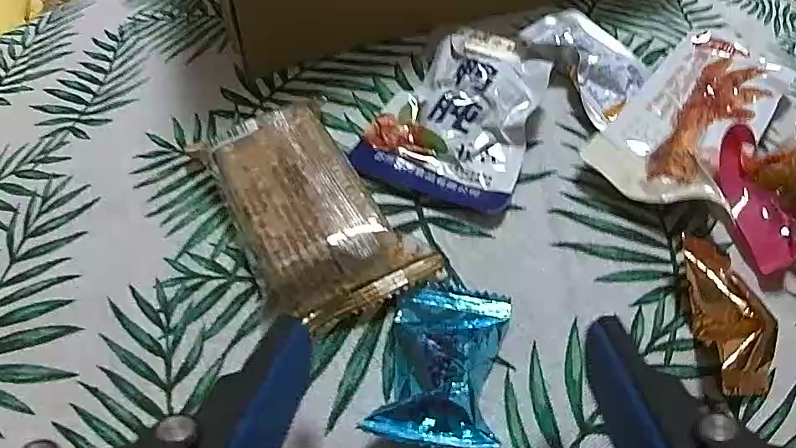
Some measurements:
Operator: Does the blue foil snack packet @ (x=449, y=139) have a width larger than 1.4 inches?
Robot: Yes
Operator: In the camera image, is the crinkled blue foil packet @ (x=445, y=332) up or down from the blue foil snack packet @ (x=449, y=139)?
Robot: down
